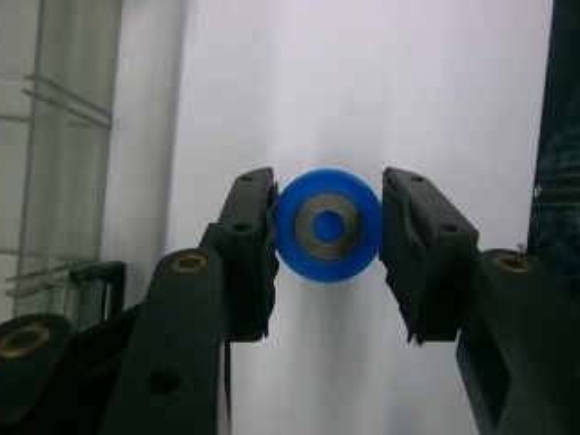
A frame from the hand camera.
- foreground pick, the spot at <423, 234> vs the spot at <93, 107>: the spot at <423, 234>
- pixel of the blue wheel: <328, 225>
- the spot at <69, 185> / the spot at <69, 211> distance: 0.3 inches
